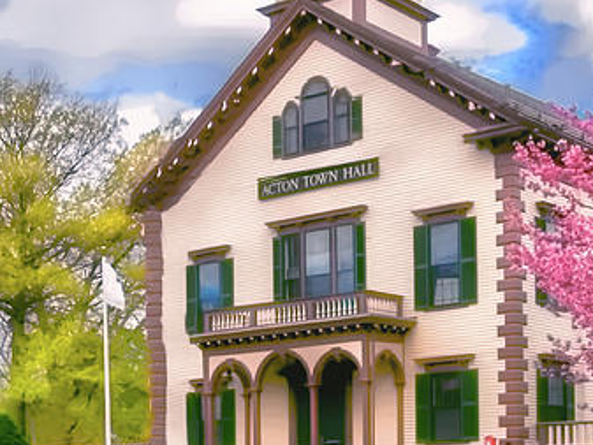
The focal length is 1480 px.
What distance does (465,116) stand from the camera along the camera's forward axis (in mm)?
37355

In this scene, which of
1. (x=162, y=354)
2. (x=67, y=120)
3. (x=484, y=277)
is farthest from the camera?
(x=67, y=120)

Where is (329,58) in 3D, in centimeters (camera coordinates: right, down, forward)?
(92, -451, 4077)

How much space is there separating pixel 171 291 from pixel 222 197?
329 centimetres

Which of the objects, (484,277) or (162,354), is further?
(162,354)

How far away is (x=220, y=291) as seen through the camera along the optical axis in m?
42.5

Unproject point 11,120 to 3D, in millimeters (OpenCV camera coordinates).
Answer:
(-9977, -3572, 51651)

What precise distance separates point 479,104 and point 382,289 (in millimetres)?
5618

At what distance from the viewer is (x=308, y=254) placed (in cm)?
4059

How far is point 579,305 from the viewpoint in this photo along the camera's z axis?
22.3 meters

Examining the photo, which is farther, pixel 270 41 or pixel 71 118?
pixel 71 118

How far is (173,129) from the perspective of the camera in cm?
5537

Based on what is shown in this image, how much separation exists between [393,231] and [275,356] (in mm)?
4493

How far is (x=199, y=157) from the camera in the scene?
43.6 metres

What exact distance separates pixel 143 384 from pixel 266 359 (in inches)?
544

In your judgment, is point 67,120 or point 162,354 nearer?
point 162,354

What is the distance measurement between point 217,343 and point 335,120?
6.87m

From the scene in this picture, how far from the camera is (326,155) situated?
40544 millimetres

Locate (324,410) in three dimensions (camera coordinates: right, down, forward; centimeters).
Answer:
(75, 502, 3977)

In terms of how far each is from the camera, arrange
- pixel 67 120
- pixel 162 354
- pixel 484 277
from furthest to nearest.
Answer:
pixel 67 120
pixel 162 354
pixel 484 277

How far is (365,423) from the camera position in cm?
3710

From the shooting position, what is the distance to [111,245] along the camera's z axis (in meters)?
50.7

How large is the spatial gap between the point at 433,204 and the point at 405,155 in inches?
64.4
